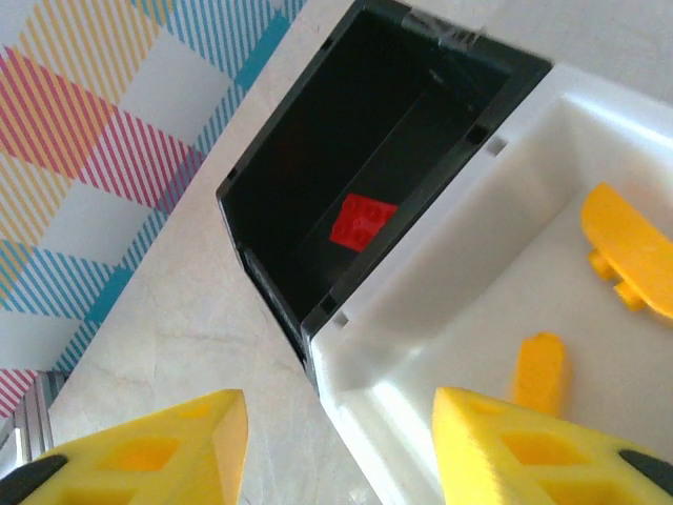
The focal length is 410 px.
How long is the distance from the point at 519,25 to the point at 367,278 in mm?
193

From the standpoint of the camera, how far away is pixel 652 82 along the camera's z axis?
0.20 m

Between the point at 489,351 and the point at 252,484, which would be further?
the point at 252,484

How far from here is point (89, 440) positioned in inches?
2.67

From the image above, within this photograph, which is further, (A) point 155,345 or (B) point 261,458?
(A) point 155,345

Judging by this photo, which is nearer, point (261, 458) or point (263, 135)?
point (263, 135)

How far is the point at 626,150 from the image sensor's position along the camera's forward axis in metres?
0.14

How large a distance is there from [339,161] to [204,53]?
25.1 cm

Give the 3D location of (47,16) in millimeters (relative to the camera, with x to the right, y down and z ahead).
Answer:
(-235, -197, 339)

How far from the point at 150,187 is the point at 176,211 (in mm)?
73

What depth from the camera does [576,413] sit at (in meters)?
0.18

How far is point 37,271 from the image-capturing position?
0.45 meters

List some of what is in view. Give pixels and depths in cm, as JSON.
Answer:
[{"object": "white bin", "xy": [442, 283], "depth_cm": 18.1}]

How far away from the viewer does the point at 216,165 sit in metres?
0.40

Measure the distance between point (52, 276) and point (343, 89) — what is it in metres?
0.41

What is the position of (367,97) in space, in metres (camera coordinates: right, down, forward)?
(0.022, -0.095, 0.251)

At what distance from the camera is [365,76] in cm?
24.0

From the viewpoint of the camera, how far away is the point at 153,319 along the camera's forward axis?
39.8 cm
